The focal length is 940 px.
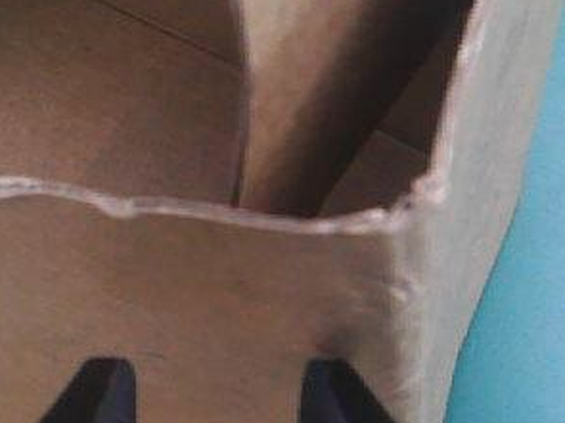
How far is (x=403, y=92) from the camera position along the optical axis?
281 mm

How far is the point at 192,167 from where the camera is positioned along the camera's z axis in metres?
0.291

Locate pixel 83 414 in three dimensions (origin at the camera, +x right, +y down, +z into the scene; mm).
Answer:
(-21, 21, 99)

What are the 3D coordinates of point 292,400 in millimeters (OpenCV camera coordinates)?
(1, 29, 146)

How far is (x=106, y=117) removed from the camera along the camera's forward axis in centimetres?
30.0

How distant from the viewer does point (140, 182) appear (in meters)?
0.293

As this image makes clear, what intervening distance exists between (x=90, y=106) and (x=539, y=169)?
13.9 centimetres

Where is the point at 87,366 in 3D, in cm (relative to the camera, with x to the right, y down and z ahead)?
(-2.3, 1.9, 11.2)

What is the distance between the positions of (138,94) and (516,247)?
124 millimetres

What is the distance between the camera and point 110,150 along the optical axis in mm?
297

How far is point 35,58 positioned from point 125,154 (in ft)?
0.161

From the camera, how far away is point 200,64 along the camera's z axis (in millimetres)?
299

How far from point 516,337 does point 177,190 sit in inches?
4.22

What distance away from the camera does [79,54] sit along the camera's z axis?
30.7cm

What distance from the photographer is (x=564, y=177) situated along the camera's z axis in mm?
279

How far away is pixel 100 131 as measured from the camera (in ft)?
0.981

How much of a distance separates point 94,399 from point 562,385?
18.9 centimetres
